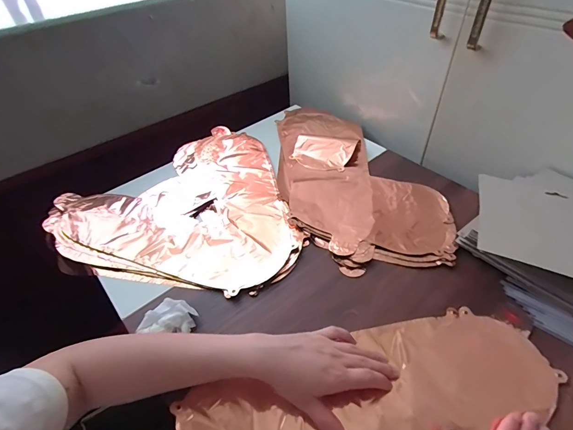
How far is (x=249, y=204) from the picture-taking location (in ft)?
1.897

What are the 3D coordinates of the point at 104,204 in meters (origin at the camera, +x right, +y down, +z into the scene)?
(-0.321, -0.018, 0.579)

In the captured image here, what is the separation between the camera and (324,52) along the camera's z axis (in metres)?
1.016

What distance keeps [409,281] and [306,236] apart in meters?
0.164

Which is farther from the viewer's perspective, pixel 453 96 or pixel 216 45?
pixel 216 45

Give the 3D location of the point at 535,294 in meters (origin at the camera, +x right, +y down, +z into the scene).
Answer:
(0.327, 0.105, 0.438)

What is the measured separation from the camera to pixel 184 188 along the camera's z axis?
613mm

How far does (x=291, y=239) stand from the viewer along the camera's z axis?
516 millimetres

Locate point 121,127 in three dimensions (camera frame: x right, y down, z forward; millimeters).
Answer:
(-512, -270, 1023)

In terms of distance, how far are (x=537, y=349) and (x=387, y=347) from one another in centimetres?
17.2

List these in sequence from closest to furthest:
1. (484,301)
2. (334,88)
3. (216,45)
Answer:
(484,301) → (216,45) → (334,88)

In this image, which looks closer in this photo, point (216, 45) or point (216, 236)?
point (216, 236)

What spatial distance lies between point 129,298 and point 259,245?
20.0 centimetres

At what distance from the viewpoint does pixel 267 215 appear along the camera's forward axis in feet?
1.820

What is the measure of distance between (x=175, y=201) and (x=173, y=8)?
0.467 meters

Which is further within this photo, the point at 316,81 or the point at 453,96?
the point at 316,81

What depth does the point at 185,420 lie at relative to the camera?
0.354 metres

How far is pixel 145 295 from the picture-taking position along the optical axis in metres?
0.462

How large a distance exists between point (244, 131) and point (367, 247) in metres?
0.420

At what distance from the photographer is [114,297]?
1.532 feet

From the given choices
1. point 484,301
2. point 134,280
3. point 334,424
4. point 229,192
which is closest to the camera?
point 334,424

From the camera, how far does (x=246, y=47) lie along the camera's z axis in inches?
43.74

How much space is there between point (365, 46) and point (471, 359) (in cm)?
96.3
